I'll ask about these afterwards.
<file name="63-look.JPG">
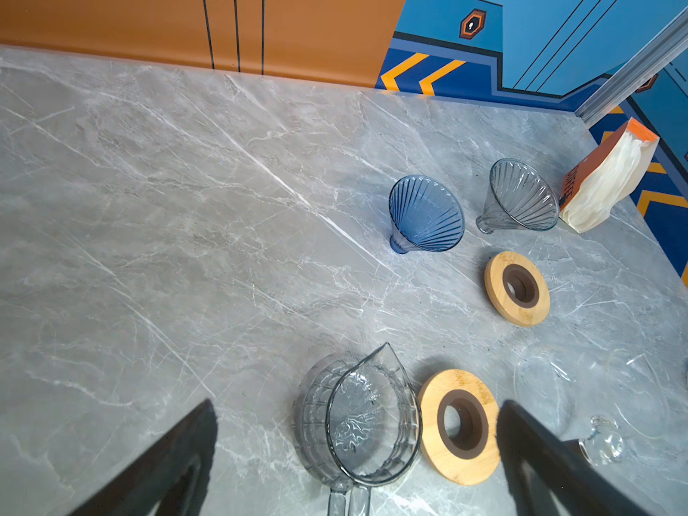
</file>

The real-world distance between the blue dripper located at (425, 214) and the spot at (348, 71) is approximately 30.4 cm.
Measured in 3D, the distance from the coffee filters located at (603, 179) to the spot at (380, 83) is 41.4 cm.
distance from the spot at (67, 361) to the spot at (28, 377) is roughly 2.6 cm
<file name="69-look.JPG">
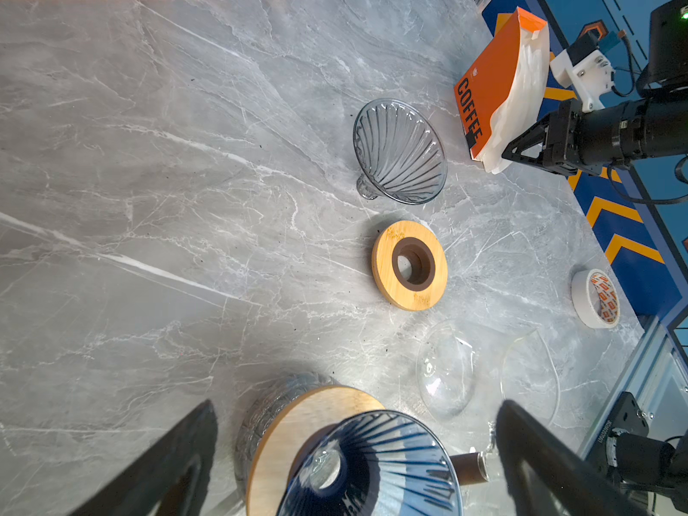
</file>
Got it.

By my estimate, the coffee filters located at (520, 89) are 37.1 cm from the camera.
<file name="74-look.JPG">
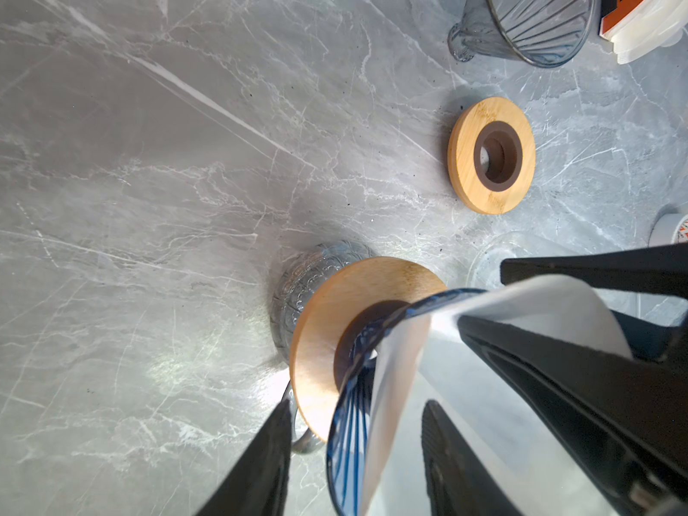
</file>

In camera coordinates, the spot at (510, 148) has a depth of 27.2 cm.
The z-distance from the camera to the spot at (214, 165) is 21.5 cm.
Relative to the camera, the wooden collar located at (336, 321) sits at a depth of 14.2 cm.
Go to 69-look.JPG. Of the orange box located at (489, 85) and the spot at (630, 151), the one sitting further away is the orange box located at (489, 85).
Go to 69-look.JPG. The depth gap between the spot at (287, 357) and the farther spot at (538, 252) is 17.8 cm.
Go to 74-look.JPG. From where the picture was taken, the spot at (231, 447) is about 24.4 cm away.
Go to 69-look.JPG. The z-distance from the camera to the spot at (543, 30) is 36.5 cm.
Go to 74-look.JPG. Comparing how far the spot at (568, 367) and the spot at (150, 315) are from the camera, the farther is the spot at (150, 315).
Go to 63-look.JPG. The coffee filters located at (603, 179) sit 45.3 cm from the camera.
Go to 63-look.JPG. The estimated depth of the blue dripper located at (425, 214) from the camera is 37.1 cm.
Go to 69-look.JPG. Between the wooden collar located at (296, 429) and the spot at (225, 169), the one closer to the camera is the wooden collar located at (296, 429).
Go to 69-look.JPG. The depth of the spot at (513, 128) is 39.7 cm.
